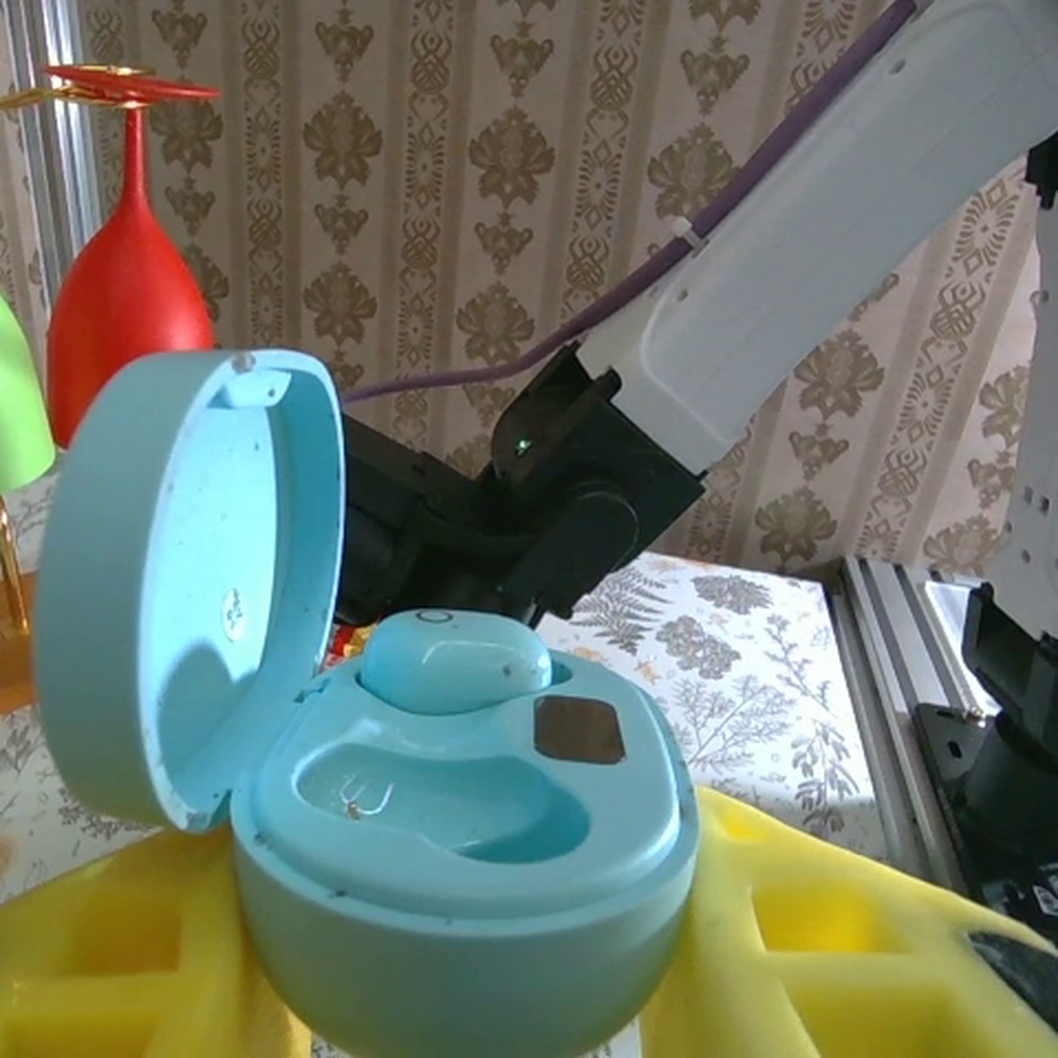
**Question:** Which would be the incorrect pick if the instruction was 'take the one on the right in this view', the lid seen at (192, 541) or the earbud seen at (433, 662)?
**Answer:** the lid

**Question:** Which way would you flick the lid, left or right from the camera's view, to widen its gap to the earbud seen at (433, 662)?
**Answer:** left

